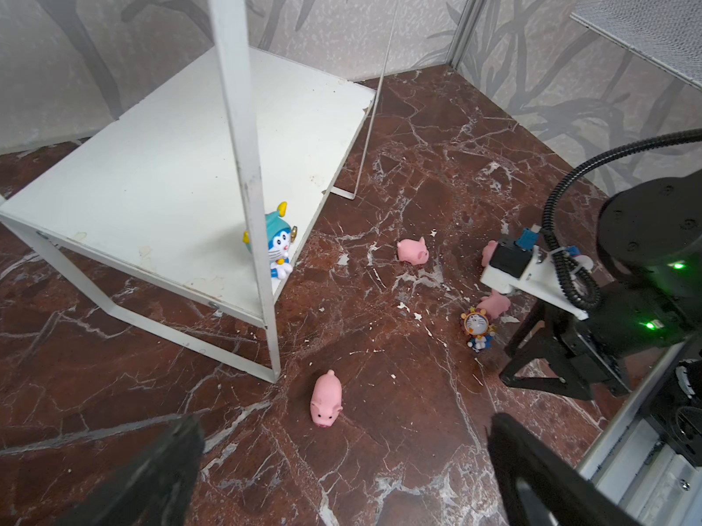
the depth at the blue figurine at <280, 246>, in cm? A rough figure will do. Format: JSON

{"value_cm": 18}

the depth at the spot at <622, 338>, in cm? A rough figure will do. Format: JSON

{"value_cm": 25}

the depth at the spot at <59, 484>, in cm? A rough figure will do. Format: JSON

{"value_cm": 25}

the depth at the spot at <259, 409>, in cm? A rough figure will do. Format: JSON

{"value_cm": 31}

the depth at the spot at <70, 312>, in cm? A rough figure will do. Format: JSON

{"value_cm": 32}

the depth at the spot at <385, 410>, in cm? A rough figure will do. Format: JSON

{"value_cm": 33}

